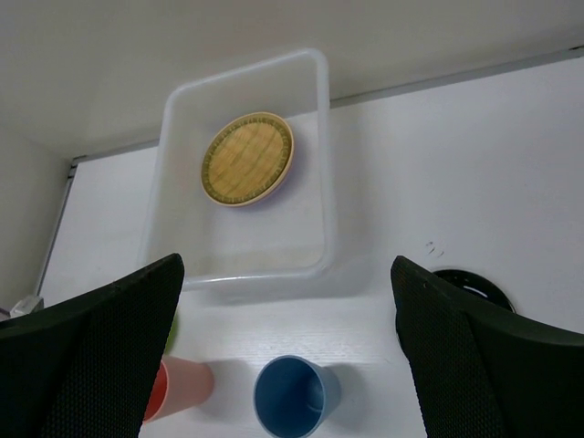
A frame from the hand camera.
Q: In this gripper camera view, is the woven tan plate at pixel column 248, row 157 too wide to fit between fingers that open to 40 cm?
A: No.
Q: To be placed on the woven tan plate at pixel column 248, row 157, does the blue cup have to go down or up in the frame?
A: up
